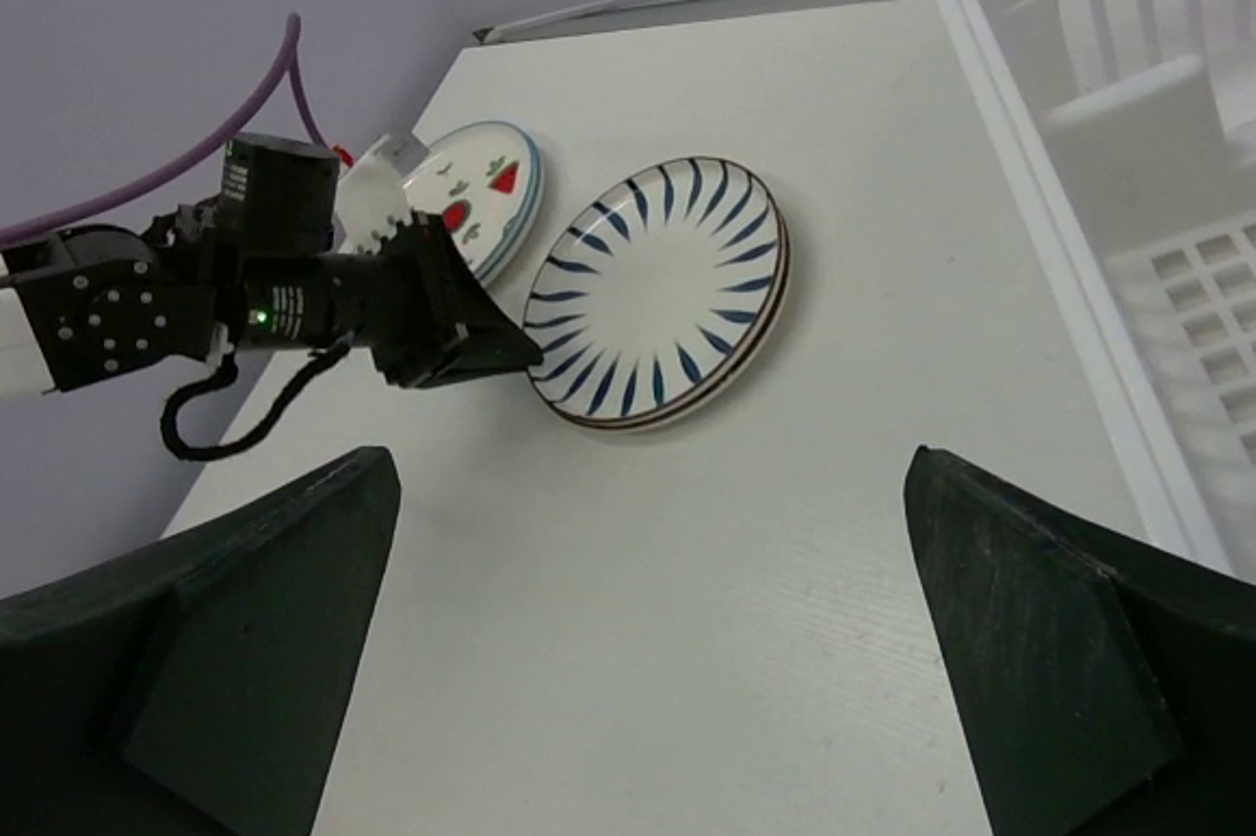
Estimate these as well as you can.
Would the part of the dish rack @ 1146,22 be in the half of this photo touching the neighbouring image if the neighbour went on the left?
No.
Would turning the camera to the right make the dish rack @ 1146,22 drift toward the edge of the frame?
No.
